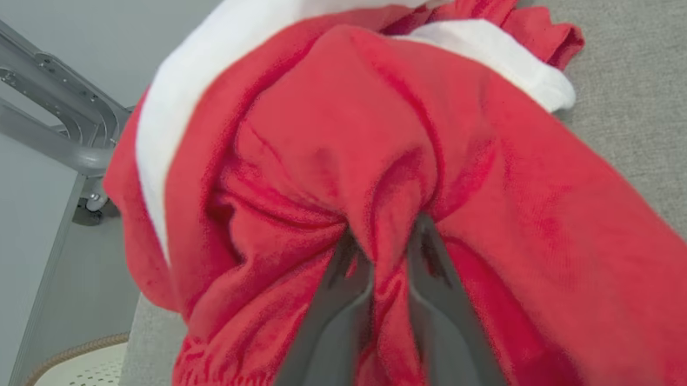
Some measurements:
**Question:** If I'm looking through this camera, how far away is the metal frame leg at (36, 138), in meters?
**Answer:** 0.700 m

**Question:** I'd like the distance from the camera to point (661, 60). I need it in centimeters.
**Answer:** 18.9 cm

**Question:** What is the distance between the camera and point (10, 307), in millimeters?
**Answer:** 651 mm

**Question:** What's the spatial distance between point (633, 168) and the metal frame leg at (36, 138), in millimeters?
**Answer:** 806 mm

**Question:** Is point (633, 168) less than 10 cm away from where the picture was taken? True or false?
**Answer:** false

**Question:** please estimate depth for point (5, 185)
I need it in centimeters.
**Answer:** 66.2 cm

